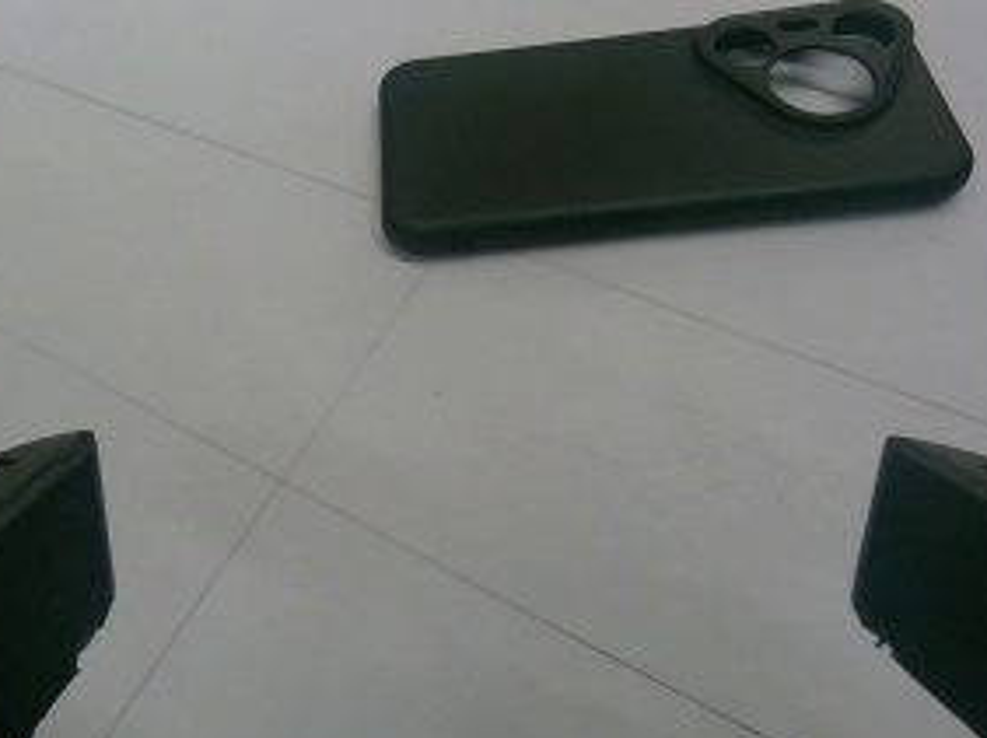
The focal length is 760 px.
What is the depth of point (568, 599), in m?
0.18
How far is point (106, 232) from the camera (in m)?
0.25
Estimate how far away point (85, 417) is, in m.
0.21
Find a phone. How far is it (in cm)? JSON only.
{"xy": [673, 134], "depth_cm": 22.3}
